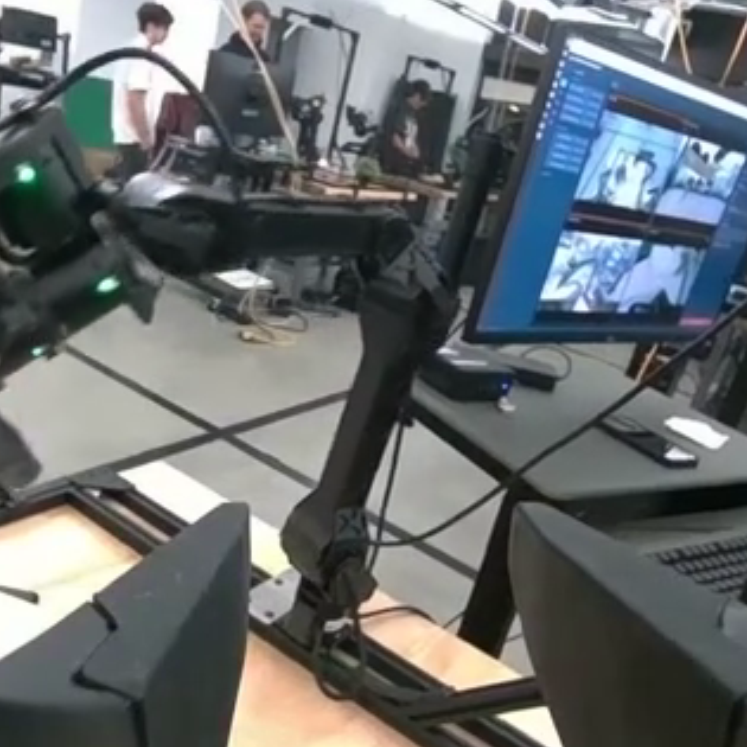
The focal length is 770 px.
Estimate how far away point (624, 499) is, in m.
1.02
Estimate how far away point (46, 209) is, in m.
0.44
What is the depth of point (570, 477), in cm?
100.7
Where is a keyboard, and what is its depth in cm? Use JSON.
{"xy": [722, 560], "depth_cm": 96.9}
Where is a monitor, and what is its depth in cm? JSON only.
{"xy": [648, 164], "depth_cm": 110.3}
